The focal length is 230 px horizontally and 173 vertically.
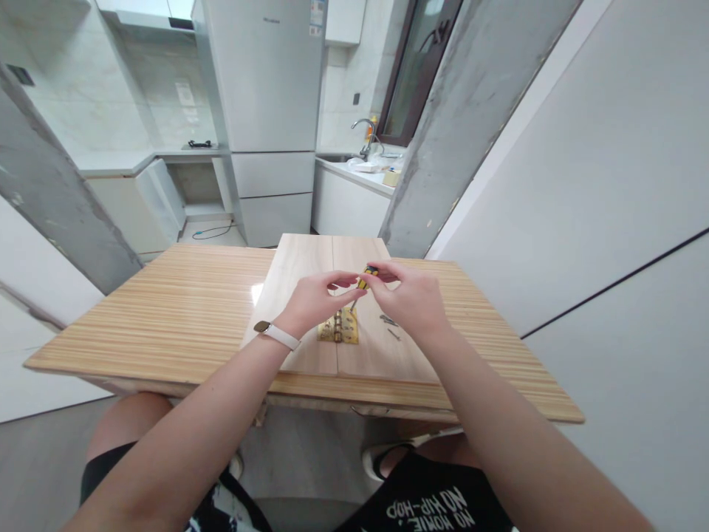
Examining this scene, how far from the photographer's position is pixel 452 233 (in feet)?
2.54

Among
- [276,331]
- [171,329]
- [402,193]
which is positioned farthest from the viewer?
[402,193]

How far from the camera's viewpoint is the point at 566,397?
44.0 centimetres

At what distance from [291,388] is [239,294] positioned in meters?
0.26

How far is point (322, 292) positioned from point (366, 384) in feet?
0.69

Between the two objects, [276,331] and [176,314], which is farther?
[176,314]

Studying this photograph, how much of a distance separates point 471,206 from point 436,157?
8.09 inches

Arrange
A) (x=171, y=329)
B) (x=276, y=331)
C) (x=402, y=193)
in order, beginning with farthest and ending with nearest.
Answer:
(x=402, y=193)
(x=171, y=329)
(x=276, y=331)

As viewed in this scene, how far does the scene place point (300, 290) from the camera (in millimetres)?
341

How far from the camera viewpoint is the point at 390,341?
0.44 meters

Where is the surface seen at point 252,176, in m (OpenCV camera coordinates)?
(-0.645, -0.749, 1.339)

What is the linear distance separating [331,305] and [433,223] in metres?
0.59

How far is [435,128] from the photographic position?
0.69m

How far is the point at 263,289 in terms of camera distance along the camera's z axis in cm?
49.8

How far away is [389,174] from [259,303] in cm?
95.6

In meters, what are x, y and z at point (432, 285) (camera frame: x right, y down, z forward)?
(0.089, 0.032, 0.308)

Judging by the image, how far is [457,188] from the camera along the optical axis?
69.0 centimetres

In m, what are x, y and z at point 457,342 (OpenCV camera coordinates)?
(0.109, 0.113, 0.291)

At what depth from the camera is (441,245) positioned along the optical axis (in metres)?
0.81

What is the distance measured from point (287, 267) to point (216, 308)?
213mm

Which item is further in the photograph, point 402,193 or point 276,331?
point 402,193

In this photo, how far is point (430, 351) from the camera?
0.29 m
